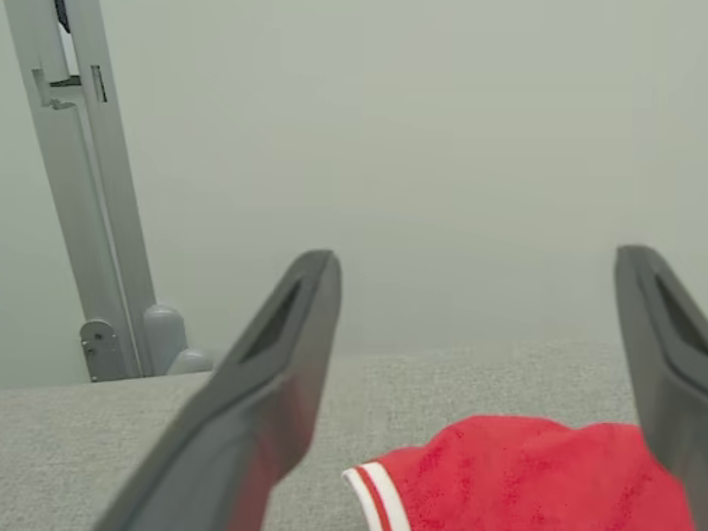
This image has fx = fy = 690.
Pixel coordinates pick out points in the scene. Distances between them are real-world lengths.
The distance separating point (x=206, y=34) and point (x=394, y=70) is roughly 16.1 cm.
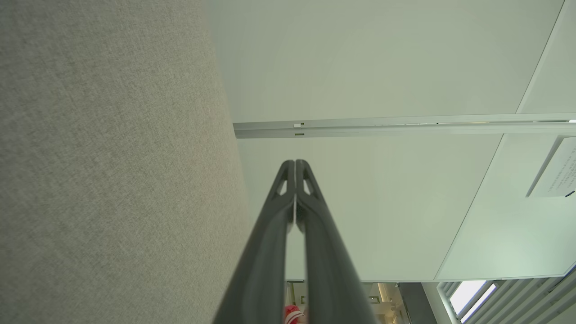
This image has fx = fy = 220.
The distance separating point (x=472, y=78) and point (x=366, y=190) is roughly 47.6 cm.
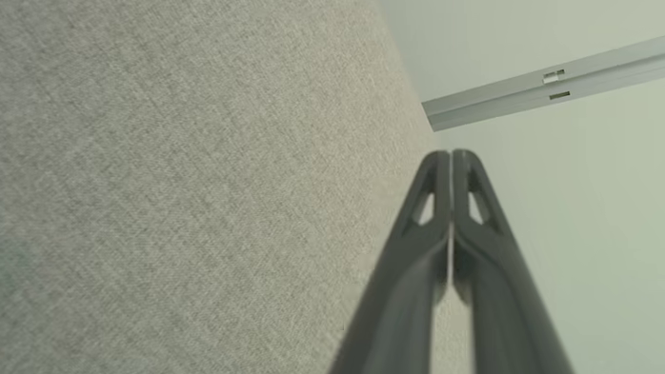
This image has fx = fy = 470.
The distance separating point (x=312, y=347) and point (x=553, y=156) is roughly 66.1 cm.
